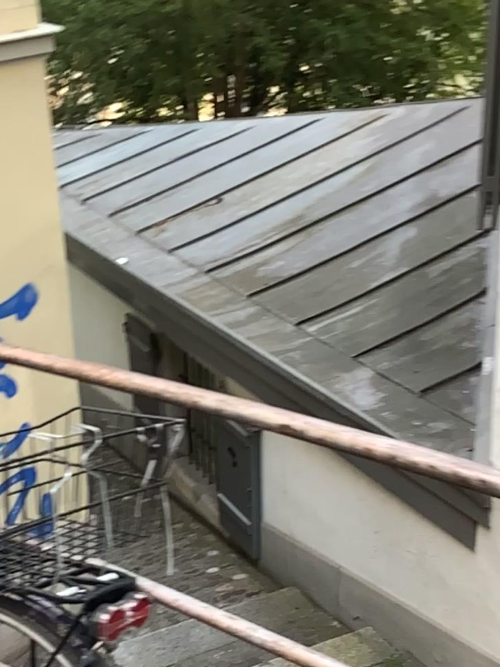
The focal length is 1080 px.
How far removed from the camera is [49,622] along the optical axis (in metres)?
1.49

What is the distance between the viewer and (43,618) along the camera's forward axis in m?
1.50

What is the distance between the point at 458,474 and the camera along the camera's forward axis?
1105mm

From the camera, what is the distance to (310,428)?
126cm

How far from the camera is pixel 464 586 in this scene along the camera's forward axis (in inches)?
193
